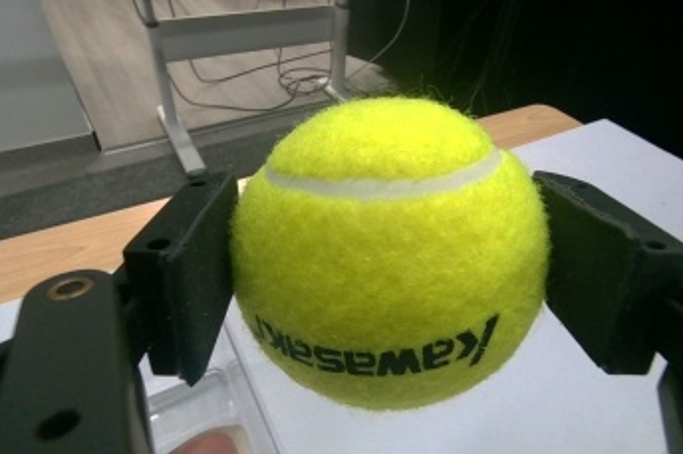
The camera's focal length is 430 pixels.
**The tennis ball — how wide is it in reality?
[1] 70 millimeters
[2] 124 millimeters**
[1] 70 millimeters

